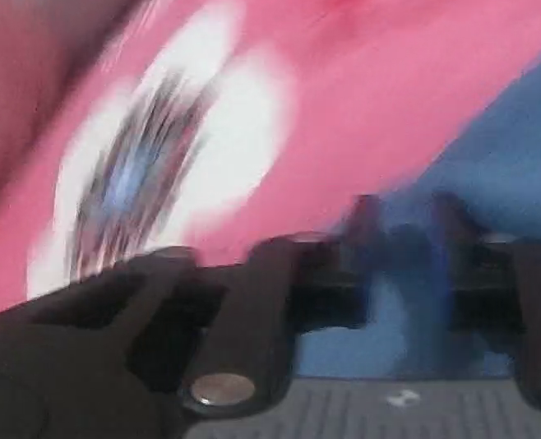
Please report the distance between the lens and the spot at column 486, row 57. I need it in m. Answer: Estimated at 0.177 m.
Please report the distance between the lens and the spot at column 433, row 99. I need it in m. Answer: Estimated at 0.188 m.
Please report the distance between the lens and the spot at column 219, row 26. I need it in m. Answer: Estimated at 0.363 m.
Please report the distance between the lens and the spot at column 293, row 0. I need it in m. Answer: Estimated at 0.304 m.
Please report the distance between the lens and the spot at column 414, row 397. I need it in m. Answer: Estimated at 0.061 m.
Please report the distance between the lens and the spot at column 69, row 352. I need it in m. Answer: Estimated at 0.069 m.
